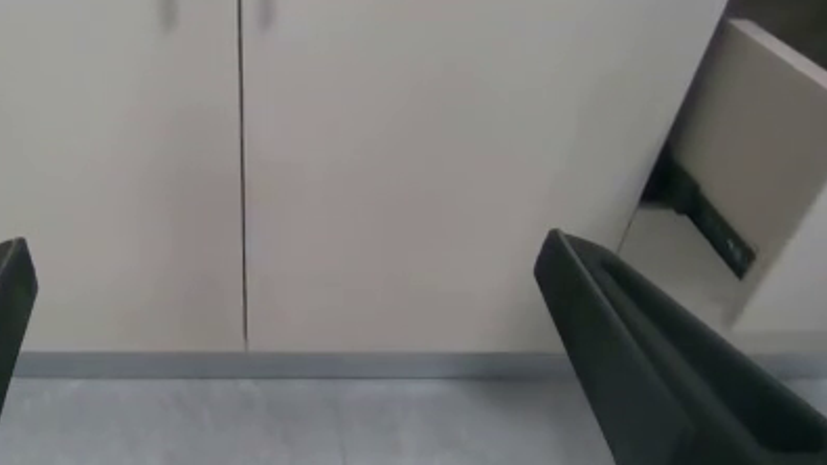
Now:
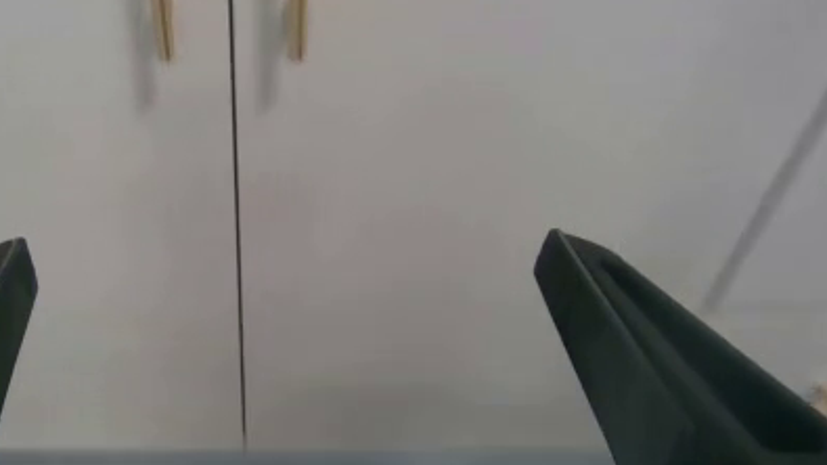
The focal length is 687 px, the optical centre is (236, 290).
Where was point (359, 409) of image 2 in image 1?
[344, 310]
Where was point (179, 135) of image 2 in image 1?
[195, 50]
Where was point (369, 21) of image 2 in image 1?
out of view
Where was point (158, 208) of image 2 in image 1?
[176, 116]
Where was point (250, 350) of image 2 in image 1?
[251, 251]
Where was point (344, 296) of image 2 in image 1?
[330, 199]
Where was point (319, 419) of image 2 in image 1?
[310, 320]
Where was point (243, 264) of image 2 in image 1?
[246, 169]
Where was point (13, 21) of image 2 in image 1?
out of view
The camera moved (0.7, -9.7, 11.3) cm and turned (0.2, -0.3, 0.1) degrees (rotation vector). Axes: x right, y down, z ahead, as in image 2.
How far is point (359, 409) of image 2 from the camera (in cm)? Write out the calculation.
In image 1: (344, 310)
Lens distortion: small
Corrected for the turn = (344, 310) rotated by (-0.2, 0.3, -0.1) degrees = (348, 312)
Disparity in y = 312 - 409 = -97 px
Pixels from centre = 312 - 290 = 22 px
Depth = (focal length · move down - pixels from centre · move ahead) / disparity = (687 · (-9.7) - 22 · 11.3) / (-97) = (-6663.9 - 248.6) / (-97) = -6912.5 / (-97) = 71.3 cm
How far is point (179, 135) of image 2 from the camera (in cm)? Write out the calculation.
In image 1: (195, 50)
Lens distortion: small
Corrected for the turn = (195, 50) rotated by (-0.2, 0.3, -0.1) degrees = (198, 53)
Disparity in y = 53 - 135 = -82 px
Pixels from centre = 53 - 290 = -237 px
Depth = (focal length · move down - pixels from centre · move ahead) / disparity = (687 · (-9.7) - (-237) · 11.3) / (-82) = (-6663.9 - (-2678.1)) / (-82) = -3985.8 / (-82) = 48.6 cm
